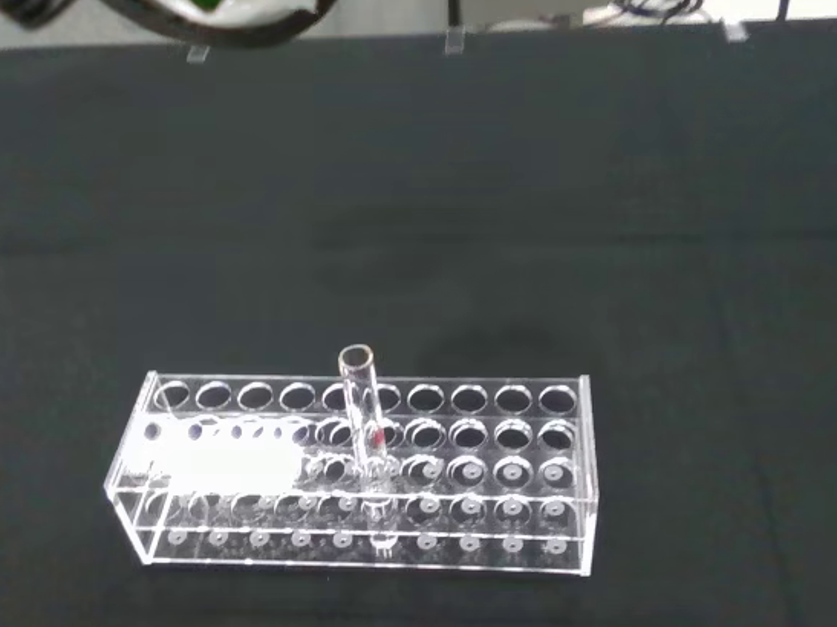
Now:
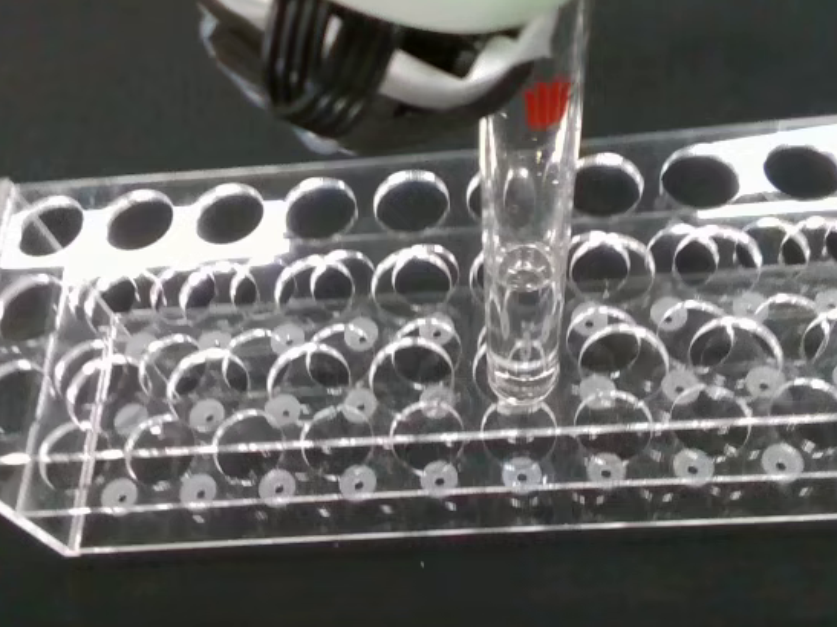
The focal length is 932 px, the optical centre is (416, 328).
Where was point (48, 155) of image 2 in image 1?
[159, 360]
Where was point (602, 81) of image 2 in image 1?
[462, 349]
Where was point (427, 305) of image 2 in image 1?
[343, 447]
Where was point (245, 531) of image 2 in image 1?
[239, 554]
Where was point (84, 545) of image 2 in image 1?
[155, 556]
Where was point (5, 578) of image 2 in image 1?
[113, 572]
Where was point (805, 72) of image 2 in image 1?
[568, 355]
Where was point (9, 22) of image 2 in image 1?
[145, 286]
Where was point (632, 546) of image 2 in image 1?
[433, 579]
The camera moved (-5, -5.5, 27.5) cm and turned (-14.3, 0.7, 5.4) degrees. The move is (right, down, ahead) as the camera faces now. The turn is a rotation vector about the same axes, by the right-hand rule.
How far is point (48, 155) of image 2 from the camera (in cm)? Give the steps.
In image 1: (159, 360)
Lens distortion: small
Without the rotation = (159, 360) rotated by (14.3, -0.7, -5.4) degrees = (135, 150)
Shift in x = 135 - 48 = 87 px
Pixels from centre = 135 - 416 = -281 px
Depth = (focal length * move right - pixels from centre * move ahead) / shift = (932 * (-5) - (-281) * 27.5) / 87 = (-4660 - (-7727.5)) / 87 = 3067.5 / 87 = 35.3 cm
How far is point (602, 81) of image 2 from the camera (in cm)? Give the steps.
In image 1: (462, 349)
Lens distortion: small
Without the rotation = (462, 349) rotated by (14.3, -0.7, -5.4) degrees = (442, 109)
Shift in x = 442 - 602 = -160 px
Pixels from centre = 442 - 416 = 26 px
Depth = (focal length * move right - pixels from centre * move ahead) / shift = (932 * (-5) - 26 * 27.5) / (-160) = (-4660 - 715) / (-160) = -5375 / (-160) = 33.6 cm
